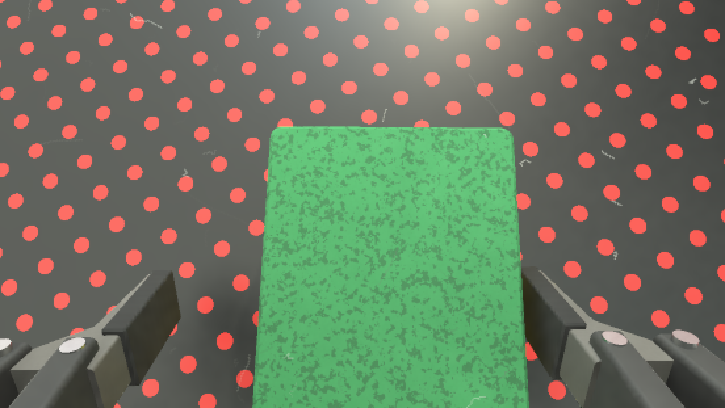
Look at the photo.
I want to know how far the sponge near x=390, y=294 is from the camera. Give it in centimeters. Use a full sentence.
The camera is separated from the sponge near x=390, y=294 by 10.3 cm.
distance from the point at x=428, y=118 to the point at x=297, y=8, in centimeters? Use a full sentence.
Between the point at x=428, y=118 and the point at x=297, y=8, the distance is 6.9 cm.
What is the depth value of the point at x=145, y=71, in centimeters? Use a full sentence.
Relative to the camera, the point at x=145, y=71 sits at a depth of 16.0 cm.
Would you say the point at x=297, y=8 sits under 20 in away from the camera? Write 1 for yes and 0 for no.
1
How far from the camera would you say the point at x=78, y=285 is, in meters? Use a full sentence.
Looking through the camera, the point at x=78, y=285 is about 0.142 m away.
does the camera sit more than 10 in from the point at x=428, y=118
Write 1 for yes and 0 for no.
0
